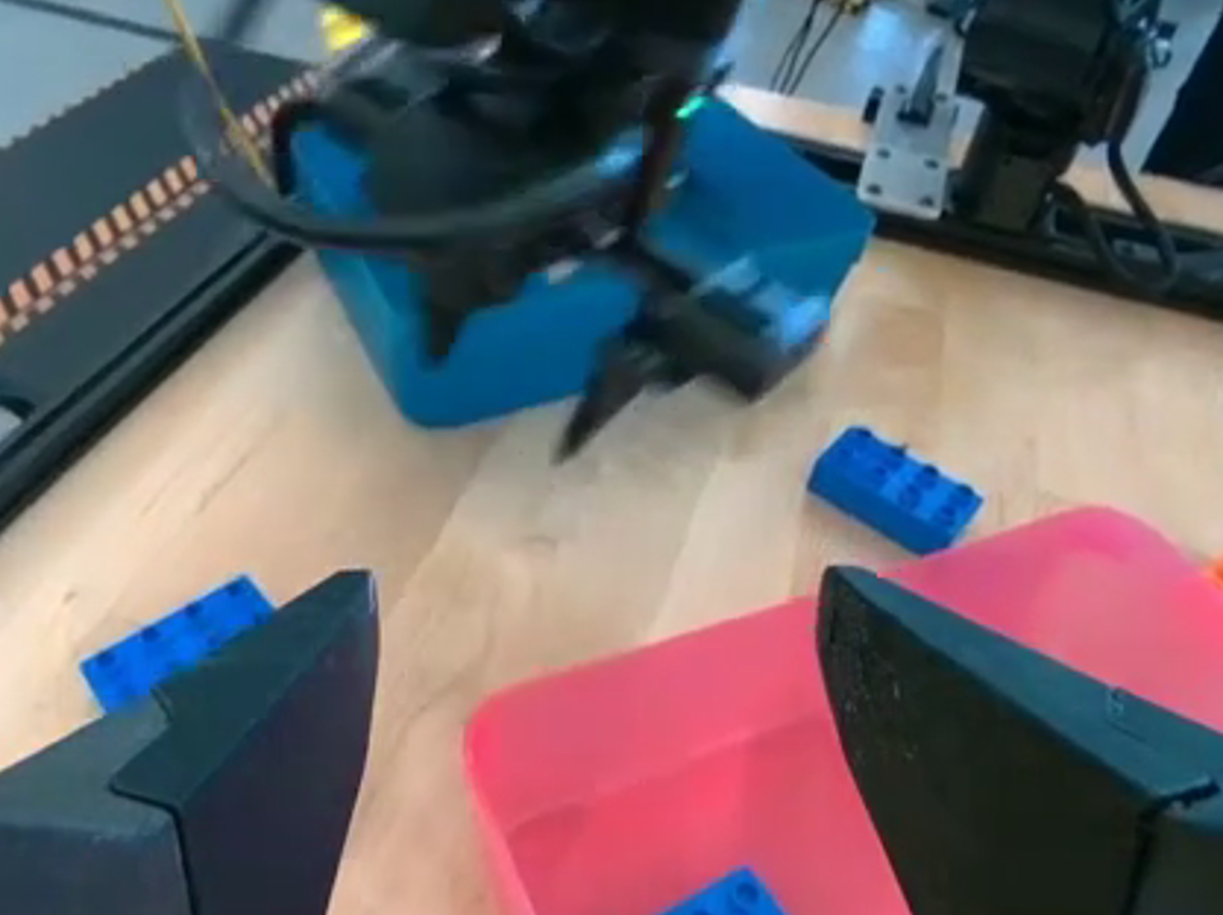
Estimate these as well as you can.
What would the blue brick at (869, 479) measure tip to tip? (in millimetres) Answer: 62
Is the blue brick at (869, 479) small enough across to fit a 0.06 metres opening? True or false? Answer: true
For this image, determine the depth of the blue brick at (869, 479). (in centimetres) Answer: 39.9
